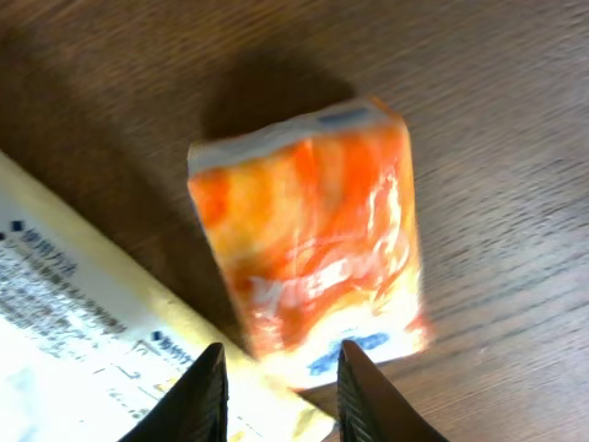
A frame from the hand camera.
What's the depth to the point at (38, 163)? I need it in metres.
=> 0.108
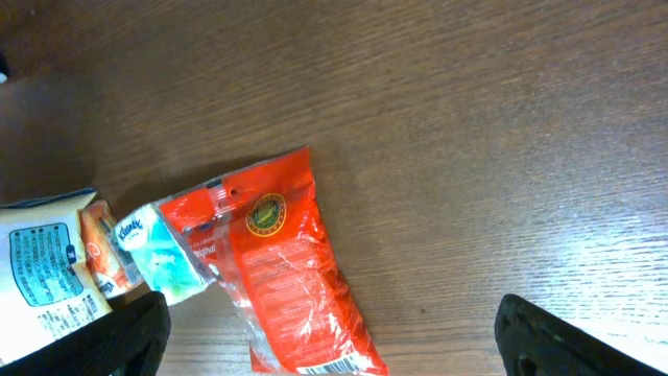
What's the depth to the point at (418, 253)? I need it in metres.
=> 0.219
